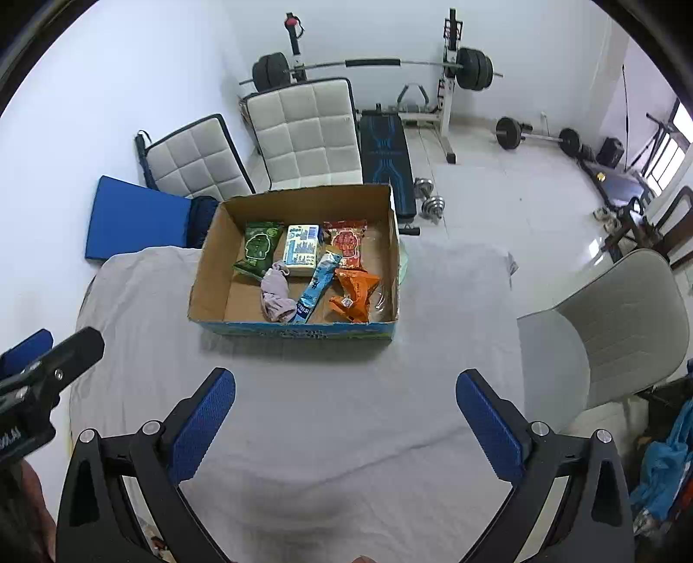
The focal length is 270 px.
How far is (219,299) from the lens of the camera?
18.42 inches

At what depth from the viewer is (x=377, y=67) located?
134.6 cm

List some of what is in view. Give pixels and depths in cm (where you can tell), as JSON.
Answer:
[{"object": "knotted pink sock", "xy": [276, 297], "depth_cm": 43.6}, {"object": "open box", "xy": [295, 331]}, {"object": "grey chair", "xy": [615, 325]}]

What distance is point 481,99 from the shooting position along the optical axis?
152.1 cm

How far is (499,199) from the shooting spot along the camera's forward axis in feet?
4.60

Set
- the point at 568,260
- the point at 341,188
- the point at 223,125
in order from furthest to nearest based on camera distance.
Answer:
the point at 568,260, the point at 223,125, the point at 341,188

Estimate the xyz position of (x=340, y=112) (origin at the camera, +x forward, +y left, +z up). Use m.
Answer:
(0.800, 0.020, 0.642)

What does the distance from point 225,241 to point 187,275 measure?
14.3 cm

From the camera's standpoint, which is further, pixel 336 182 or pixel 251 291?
pixel 336 182

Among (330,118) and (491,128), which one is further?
(491,128)

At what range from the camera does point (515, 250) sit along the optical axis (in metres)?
1.24

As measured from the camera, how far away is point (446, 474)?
0.33m

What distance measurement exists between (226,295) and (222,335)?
3.17 inches

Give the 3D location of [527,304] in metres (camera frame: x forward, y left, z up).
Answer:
(1.117, -0.912, -0.060)

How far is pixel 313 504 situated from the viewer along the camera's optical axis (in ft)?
1.07

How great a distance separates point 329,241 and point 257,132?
67.6cm

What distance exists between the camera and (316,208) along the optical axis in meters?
0.49

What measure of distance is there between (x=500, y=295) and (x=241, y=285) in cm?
50.1
